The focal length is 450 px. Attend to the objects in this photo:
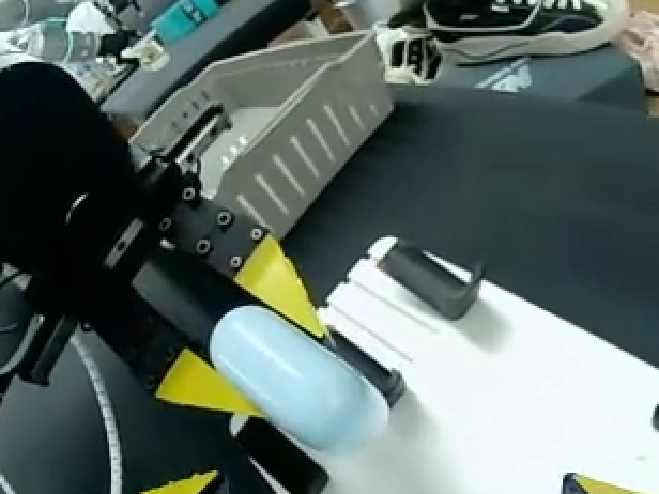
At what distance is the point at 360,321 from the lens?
25.8cm

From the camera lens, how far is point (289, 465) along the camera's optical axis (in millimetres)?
202

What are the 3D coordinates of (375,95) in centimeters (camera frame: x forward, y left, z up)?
(39.0, -3.8, 13.8)

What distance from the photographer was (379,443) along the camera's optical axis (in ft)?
0.667

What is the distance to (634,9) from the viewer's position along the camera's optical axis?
722mm

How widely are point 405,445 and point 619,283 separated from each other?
0.136 meters

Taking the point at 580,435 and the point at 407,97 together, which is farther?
the point at 407,97

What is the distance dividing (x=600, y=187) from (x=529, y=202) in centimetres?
4.6

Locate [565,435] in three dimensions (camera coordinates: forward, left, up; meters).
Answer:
(0.158, -0.098, -0.078)

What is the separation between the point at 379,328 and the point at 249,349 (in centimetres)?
14.2

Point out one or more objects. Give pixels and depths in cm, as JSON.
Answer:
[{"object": "grey box", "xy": [268, 144], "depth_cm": 32.9}]

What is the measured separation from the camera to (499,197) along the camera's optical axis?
0.898ft

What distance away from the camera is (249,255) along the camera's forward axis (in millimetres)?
142

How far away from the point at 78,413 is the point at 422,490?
38.4cm

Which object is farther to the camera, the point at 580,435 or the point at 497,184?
the point at 497,184

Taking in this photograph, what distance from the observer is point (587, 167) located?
0.822ft

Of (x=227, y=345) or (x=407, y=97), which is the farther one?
(x=407, y=97)

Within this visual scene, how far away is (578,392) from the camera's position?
166 millimetres
